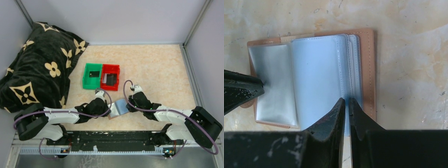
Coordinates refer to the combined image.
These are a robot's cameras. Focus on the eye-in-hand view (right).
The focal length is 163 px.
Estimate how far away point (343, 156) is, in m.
0.17
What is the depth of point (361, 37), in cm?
15.1
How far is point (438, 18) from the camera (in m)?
0.13
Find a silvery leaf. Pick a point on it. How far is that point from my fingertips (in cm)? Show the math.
Where the fingertips would meet: at (347, 101), depth ~ 14.9 cm
Silvery leaf: at (273, 81), depth ~ 18.9 cm
Ahead = object depth - fingertip depth = 18.9 - 14.9 = 4.0 cm
Right of the fingertips ~ -8.8 cm
Down from the fingertips ~ -1.7 cm
Distance = sqrt(ahead**2 + right**2 + down**2) = sqrt(4.0**2 + (-8.8)**2 + (-1.7)**2) = 9.8 cm
